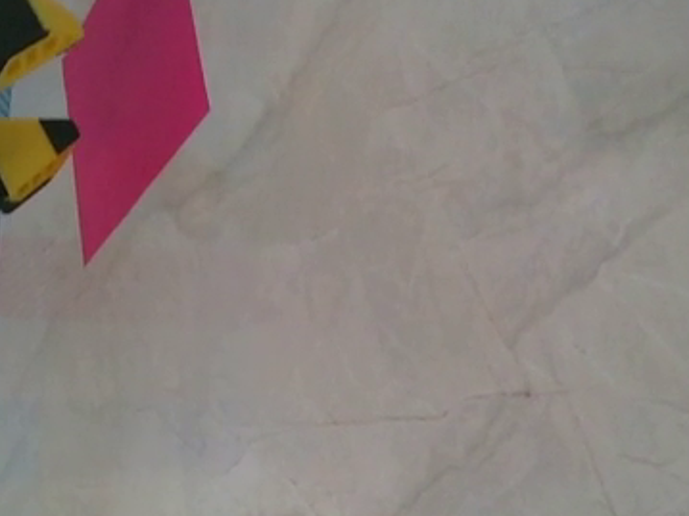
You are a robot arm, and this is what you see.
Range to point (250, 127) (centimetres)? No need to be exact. 38 centimetres
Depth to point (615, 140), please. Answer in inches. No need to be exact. 9 inches
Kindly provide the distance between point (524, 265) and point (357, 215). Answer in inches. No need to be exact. 3 inches
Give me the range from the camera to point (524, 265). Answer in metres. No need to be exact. 0.24 metres
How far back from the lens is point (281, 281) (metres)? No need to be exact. 0.35 metres
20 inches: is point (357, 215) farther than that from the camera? Nope
